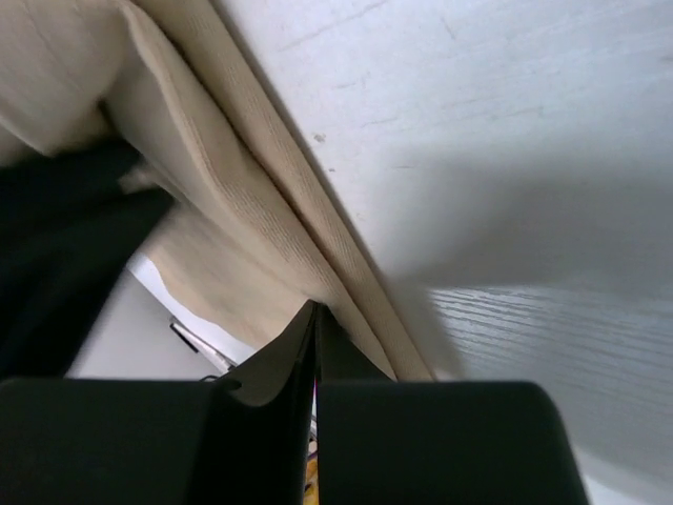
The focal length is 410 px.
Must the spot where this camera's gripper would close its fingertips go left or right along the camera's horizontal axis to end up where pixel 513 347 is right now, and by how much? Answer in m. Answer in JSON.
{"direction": "right", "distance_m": 0.046}

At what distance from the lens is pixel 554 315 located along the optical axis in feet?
0.248

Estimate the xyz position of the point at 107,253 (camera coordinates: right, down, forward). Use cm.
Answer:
(-7.6, -0.2, 13.6)

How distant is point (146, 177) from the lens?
143mm

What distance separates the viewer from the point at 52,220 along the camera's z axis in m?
0.120

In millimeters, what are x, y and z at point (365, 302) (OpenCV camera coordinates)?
(8, 13, 119)

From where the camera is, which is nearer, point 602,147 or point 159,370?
point 602,147

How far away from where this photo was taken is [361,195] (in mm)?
88

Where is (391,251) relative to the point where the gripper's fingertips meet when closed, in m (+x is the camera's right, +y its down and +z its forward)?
(0.019, -0.018, -0.052)

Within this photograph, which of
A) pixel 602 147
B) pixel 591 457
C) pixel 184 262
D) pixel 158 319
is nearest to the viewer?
pixel 602 147

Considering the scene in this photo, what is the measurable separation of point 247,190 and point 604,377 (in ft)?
0.285

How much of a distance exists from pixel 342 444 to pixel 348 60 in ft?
0.184

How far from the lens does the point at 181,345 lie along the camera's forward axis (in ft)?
2.791

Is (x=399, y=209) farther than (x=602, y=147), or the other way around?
(x=399, y=209)

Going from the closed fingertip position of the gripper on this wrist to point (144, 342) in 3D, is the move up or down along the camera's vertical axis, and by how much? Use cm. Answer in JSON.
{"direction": "down", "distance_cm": 14.6}

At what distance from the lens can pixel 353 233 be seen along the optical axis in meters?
0.102

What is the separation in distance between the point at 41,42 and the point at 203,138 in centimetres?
3.9

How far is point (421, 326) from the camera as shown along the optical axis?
11.5 centimetres

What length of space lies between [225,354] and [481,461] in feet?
1.895

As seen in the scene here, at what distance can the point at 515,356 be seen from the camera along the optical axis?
0.310ft

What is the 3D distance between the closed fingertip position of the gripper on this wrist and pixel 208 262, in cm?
7.0

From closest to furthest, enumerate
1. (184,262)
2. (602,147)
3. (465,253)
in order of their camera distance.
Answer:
(602,147) → (465,253) → (184,262)

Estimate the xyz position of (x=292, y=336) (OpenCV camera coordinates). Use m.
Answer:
(-0.011, 0.019, 0.104)

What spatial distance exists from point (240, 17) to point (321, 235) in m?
0.052

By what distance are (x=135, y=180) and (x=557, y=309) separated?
0.438 ft

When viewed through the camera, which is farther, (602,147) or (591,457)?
(591,457)

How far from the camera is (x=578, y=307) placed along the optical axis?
70mm
